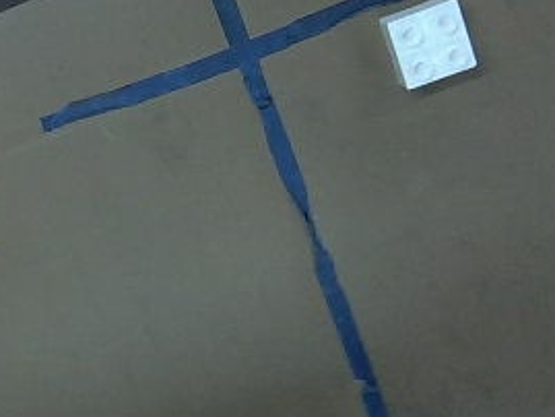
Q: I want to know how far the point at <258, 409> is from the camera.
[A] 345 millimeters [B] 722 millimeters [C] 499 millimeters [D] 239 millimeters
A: [C]
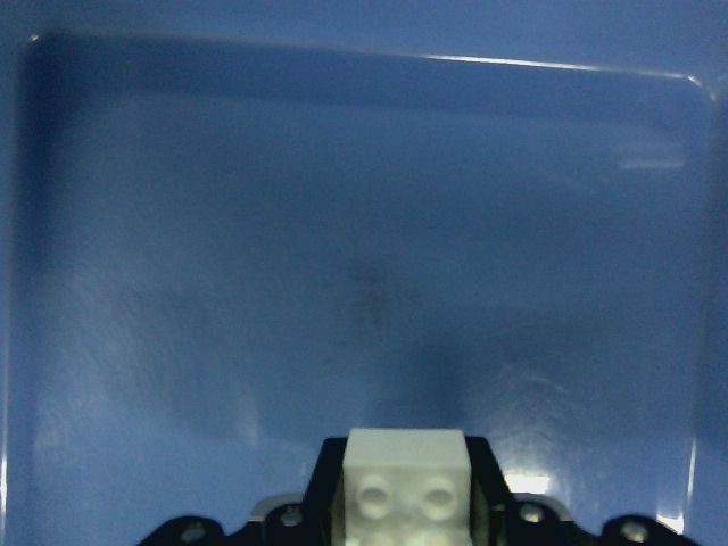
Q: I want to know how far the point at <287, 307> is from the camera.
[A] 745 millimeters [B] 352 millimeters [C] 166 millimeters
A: [C]
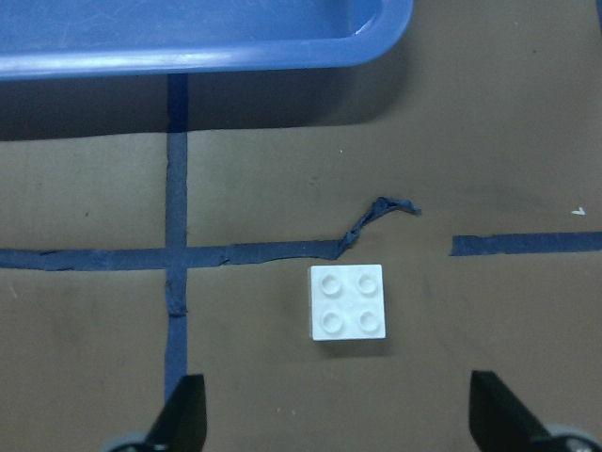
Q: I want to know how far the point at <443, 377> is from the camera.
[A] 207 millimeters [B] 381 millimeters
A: [A]
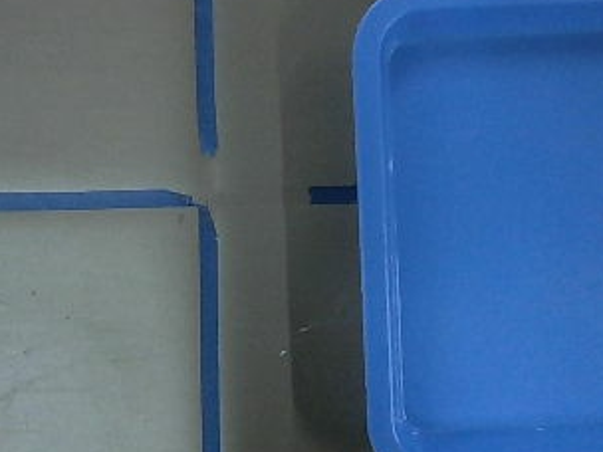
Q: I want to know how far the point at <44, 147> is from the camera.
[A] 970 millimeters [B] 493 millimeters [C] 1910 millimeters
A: [B]
